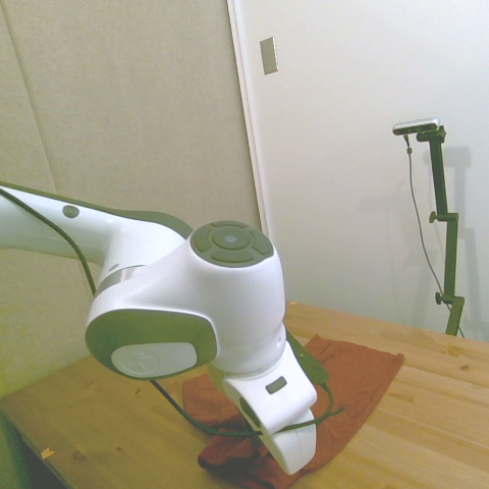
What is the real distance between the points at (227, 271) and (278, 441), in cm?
18.5
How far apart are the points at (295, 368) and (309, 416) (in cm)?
4.9
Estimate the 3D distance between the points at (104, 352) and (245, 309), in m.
0.121
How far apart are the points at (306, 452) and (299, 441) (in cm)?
2.5
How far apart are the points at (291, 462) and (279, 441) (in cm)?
3.5
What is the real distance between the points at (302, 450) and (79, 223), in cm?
31.8
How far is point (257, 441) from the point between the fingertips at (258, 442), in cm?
3.5
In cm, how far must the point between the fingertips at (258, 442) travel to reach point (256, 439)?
4.5
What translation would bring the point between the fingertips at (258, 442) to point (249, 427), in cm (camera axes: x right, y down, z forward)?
-0.9, -3.8, -3.8
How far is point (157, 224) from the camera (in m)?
0.424
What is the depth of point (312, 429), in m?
0.409
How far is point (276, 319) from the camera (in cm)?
37.4
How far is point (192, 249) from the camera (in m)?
0.335
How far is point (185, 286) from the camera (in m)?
0.332
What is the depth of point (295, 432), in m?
0.398
